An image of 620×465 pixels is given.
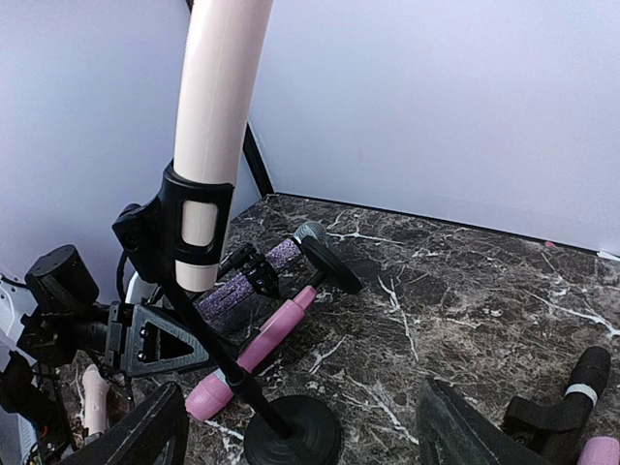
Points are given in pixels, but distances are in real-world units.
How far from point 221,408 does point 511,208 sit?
1.772ft

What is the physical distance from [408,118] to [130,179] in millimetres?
602

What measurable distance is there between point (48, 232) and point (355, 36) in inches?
28.30

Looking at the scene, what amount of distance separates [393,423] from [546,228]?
0.405 meters

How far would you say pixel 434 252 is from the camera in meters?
0.515

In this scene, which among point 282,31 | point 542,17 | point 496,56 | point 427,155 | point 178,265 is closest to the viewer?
point 178,265

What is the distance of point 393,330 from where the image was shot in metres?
0.417

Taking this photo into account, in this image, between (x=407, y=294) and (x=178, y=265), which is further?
(x=407, y=294)

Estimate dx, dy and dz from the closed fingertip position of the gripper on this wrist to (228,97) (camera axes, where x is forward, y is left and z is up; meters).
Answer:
(0.038, 0.031, 0.110)

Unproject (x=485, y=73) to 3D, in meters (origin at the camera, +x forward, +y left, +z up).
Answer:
(0.396, -0.270, 0.234)

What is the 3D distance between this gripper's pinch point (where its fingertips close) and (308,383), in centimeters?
32.5

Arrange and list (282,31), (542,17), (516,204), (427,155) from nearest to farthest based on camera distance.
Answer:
(542,17) < (516,204) < (427,155) < (282,31)

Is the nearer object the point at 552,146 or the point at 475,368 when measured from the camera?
the point at 475,368

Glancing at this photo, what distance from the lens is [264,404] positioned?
0.894ft

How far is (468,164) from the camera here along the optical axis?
0.503 meters

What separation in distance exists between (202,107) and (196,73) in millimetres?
15

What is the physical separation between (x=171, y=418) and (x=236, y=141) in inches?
4.55

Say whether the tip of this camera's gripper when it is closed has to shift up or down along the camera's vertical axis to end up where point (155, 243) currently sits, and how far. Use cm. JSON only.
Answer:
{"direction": "up", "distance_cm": 4.6}

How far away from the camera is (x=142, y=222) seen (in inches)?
6.40

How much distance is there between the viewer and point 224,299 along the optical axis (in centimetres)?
49.3

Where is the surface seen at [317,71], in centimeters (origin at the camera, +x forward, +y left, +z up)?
(60.5, -3.2, 32.1)

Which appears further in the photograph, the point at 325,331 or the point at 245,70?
the point at 325,331

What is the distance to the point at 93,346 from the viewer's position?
29.5 centimetres

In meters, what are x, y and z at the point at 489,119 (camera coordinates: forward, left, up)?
(0.435, -0.290, 0.175)

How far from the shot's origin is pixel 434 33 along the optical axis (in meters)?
0.412

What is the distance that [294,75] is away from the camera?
64.9cm

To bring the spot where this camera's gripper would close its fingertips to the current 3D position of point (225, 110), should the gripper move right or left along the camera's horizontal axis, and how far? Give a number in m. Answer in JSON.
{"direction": "left", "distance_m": 0.033}
